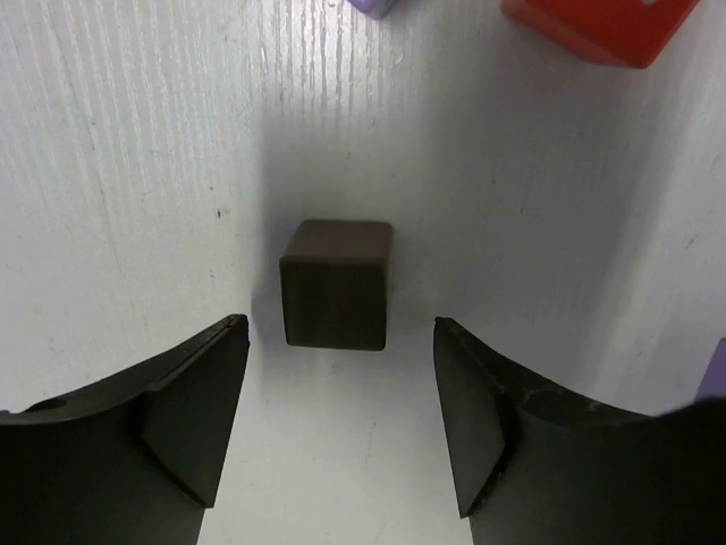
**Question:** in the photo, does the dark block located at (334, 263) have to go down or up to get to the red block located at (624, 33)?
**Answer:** Up.

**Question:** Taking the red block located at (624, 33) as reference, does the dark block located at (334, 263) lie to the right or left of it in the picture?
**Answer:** Left.

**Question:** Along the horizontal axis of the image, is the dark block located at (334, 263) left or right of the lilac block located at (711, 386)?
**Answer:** Left.

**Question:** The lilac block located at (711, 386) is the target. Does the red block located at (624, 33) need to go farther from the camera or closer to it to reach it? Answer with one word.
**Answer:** Farther.

